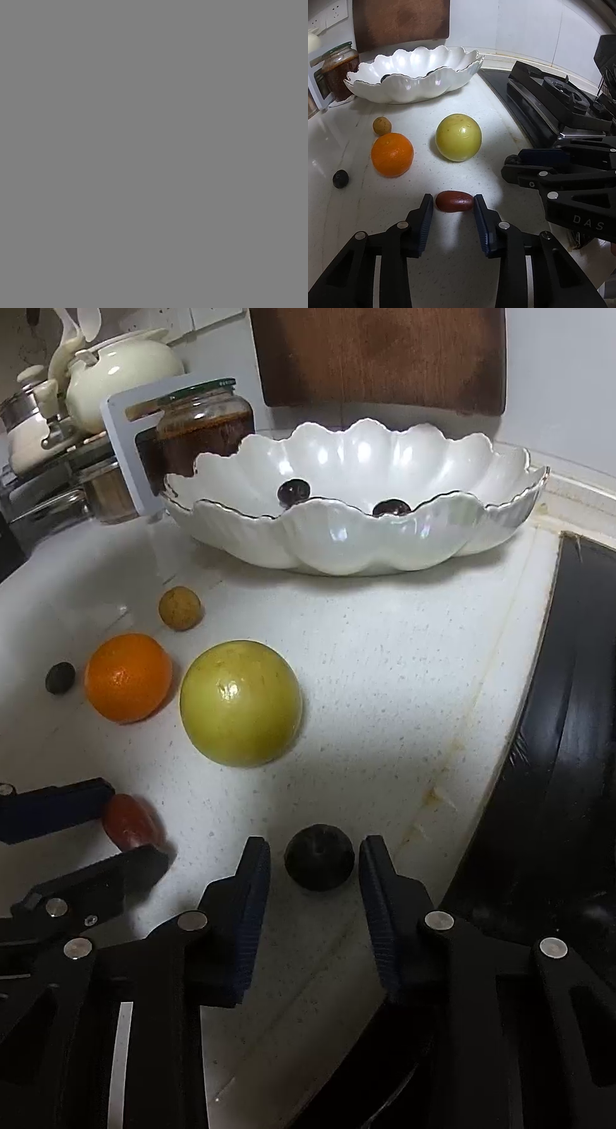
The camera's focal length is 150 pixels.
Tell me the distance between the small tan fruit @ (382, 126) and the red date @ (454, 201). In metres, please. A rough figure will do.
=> 0.13 metres
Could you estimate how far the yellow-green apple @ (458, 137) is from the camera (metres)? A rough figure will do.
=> 0.13 metres
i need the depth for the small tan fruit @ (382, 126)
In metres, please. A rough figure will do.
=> 0.17 metres
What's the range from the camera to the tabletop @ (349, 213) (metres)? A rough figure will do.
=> 0.11 metres
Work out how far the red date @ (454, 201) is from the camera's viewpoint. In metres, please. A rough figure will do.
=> 0.11 metres
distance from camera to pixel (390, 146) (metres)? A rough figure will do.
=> 0.12 metres
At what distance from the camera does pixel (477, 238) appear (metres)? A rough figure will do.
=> 0.11 metres
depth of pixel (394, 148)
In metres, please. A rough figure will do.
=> 0.12 metres
